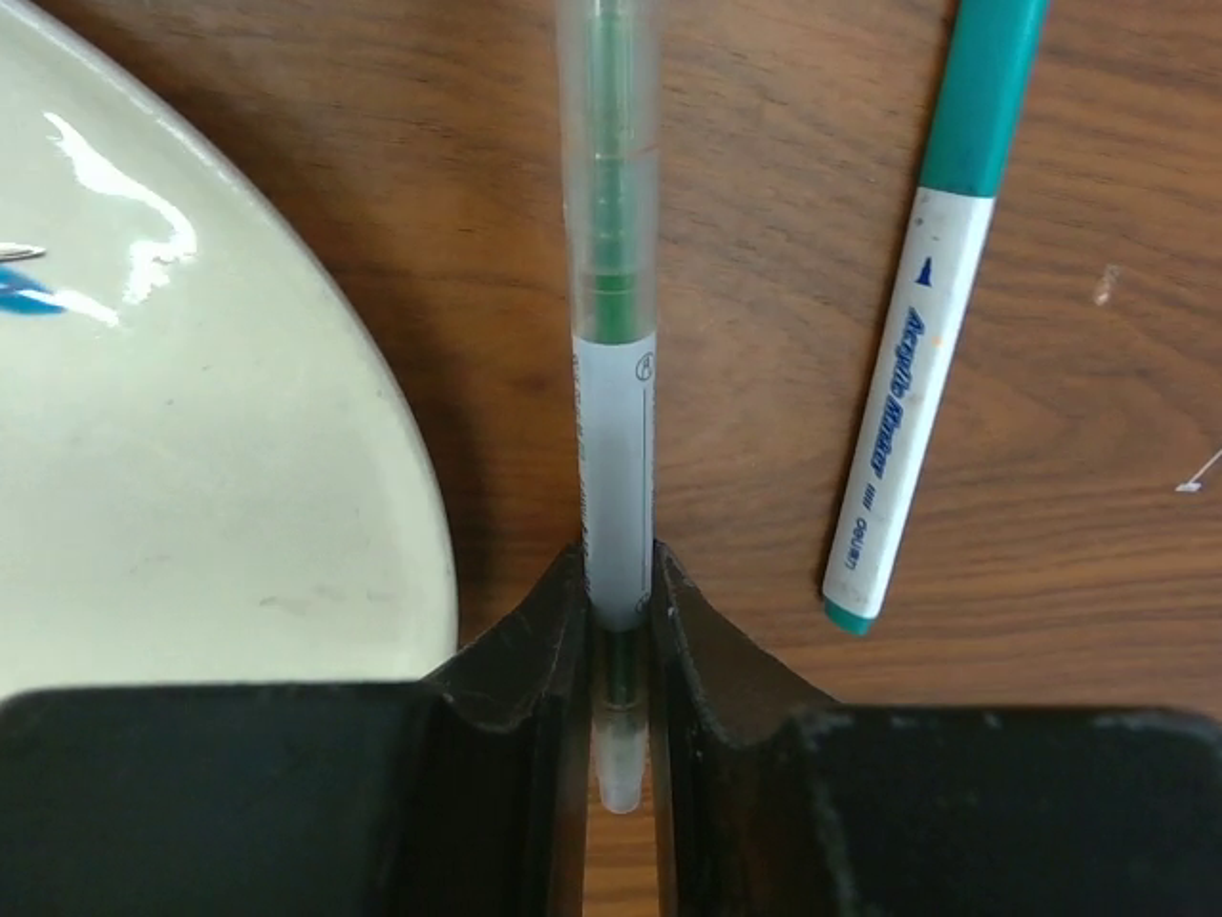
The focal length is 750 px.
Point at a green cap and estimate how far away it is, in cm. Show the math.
Location: (995, 39)
Edges: (944, 83), (1020, 102)
Apparent size = √((1020 − 944)² + (102 − 83)²) = 78 px
Real size ≈ 1.2 cm
Depth = focal length × real size ÷ apparent size = 750 × 1.2 ÷ 78 = 11.5 cm
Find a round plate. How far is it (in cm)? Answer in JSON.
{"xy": [222, 514], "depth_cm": 12.5}
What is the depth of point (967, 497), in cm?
16.6
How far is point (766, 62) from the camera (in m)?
0.115
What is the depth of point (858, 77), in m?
0.118
